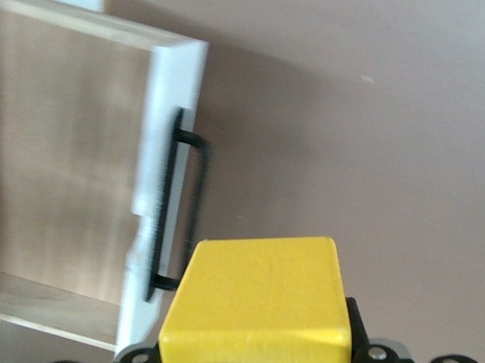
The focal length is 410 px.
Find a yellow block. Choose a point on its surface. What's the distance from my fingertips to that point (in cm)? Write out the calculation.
Where the fingertips would meet: at (269, 316), depth: about 16.4 cm
Yellow block: at (255, 339), depth: about 10.7 cm
Ahead = object depth - fingertip depth = 10.7 - 16.4 = -5.7 cm
Right of the fingertips: about 0.0 cm
Down from the fingertips: about -1.5 cm
Total distance = sqrt(ahead^2 + right^2 + down^2) = sqrt((-5.7)^2 + 0.0^2 + (-1.5)^2) = 5.9 cm
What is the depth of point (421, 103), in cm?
45.0
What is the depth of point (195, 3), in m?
0.453
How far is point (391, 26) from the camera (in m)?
0.429
